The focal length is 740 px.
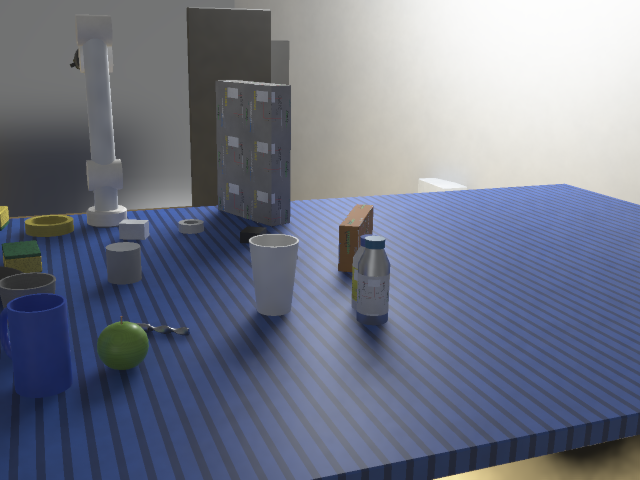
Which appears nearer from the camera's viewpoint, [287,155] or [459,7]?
[287,155]

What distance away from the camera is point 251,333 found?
1063 millimetres

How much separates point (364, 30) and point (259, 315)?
13.424 ft

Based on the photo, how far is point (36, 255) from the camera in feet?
4.276

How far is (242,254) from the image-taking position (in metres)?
1.446

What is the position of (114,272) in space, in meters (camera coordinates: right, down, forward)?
(-0.351, 0.056, 1.256)

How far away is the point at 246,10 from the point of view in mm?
3007

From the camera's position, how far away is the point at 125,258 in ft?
4.101

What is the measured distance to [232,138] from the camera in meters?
1.716

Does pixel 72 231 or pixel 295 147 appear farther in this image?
pixel 295 147

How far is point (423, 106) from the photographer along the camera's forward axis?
179.43 inches

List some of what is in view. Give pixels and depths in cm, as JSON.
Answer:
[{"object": "cylinder", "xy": [123, 263], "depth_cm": 125.1}]

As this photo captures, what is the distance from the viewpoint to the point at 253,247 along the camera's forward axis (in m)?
1.106

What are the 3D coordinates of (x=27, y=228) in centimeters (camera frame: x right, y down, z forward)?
(-61.7, -2.4, 155.2)

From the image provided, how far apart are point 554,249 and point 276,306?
683 millimetres

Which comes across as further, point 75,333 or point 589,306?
point 589,306

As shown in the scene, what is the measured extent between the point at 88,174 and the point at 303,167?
4.184 meters

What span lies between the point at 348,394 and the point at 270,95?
34.20 inches
